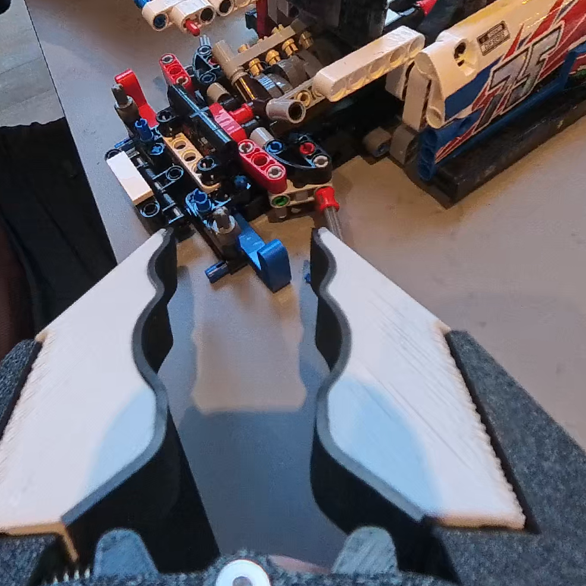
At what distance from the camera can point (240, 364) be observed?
0.162 metres

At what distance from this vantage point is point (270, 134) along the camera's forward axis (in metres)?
0.172

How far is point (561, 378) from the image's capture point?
15.5 cm

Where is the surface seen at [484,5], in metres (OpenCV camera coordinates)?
(0.061, -0.094, 0.160)

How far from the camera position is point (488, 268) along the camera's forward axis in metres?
0.173

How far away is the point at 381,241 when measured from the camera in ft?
0.593

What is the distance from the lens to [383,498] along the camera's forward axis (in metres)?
0.068

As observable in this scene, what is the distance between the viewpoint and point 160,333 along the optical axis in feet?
0.333

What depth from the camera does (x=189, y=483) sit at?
15.2 centimetres

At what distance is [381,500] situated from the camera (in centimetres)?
6.8
